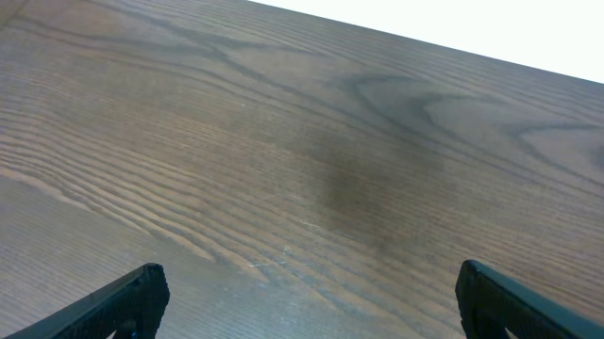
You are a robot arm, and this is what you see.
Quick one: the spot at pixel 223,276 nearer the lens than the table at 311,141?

yes

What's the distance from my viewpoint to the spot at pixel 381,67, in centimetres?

approximately 39.6 centimetres

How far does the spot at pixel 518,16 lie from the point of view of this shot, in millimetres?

approximately 335 millimetres

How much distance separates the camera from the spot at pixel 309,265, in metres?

approximately 0.308 metres

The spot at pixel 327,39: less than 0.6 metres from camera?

yes

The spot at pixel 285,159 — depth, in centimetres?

approximately 35.3 centimetres

